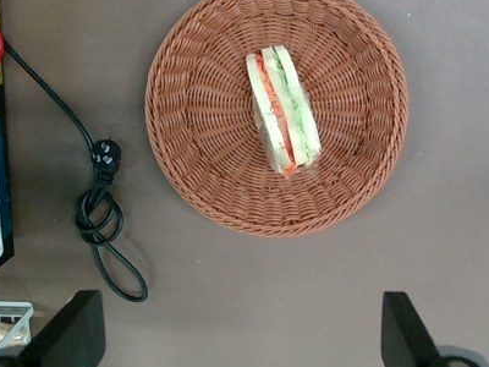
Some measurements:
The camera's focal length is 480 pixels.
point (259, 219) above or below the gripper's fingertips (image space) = Above
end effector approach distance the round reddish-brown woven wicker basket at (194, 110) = 418mm
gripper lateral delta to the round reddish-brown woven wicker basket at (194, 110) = 90mm left
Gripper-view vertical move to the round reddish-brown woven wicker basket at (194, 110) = Up
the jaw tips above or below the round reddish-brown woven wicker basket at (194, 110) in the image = Below
